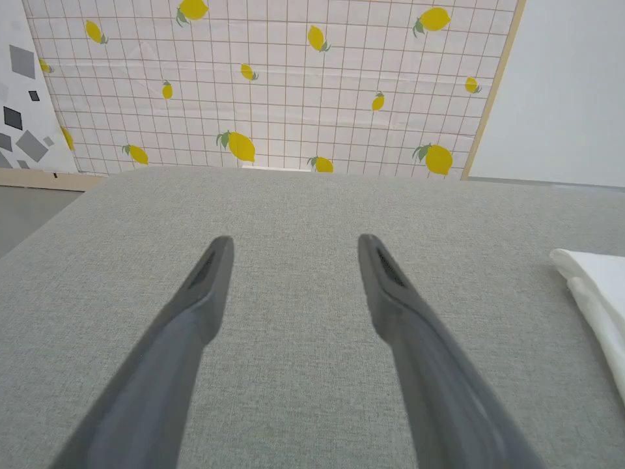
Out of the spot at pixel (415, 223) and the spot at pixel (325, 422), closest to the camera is the spot at pixel (325, 422).
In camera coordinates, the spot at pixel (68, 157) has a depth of 994 mm.
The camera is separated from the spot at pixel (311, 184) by 431 mm.
